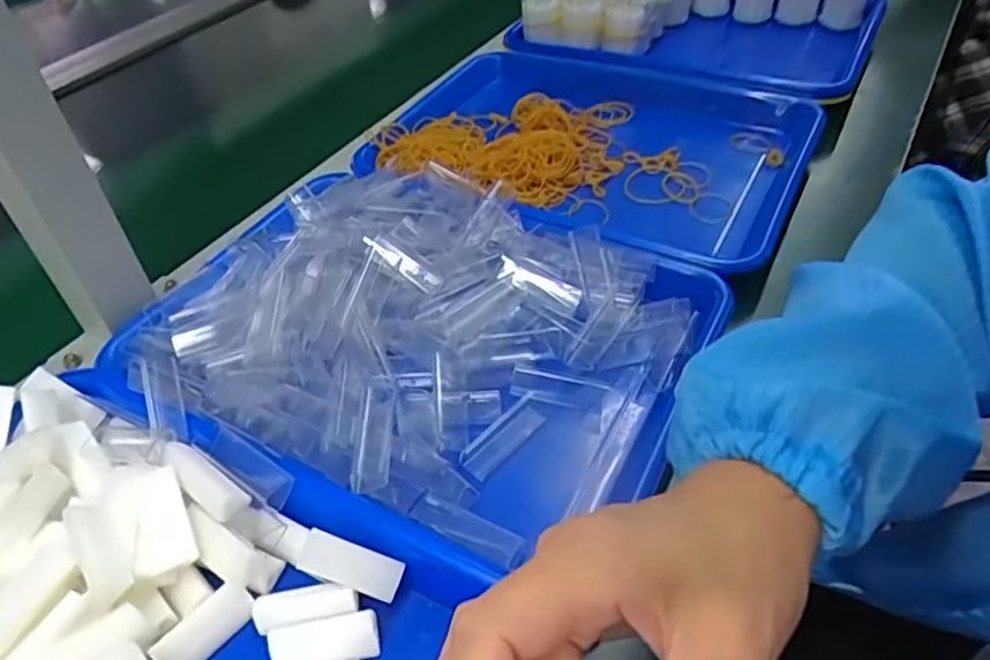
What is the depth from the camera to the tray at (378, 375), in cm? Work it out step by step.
Edge pixels: (184, 284), (657, 482)
Physical size across the view ≈ 30.9 cm
Apparent size = √((657 - 184)² + (482 - 284)²) = 513 px
Focal length ≈ 680 px
Depth = focal length × physical size / apparent size = 680 × 30.9 / 513 = 41.0 cm
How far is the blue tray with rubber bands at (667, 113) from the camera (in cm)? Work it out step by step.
Edge pixels: (395, 118), (795, 195)
Physical size across the view ≈ 35.0 cm
Apparent size = √((795 - 395)² + (195 - 118)²) = 407 px
Depth = focal length × physical size / apparent size = 680 × 35.0 / 407 = 58.5 cm
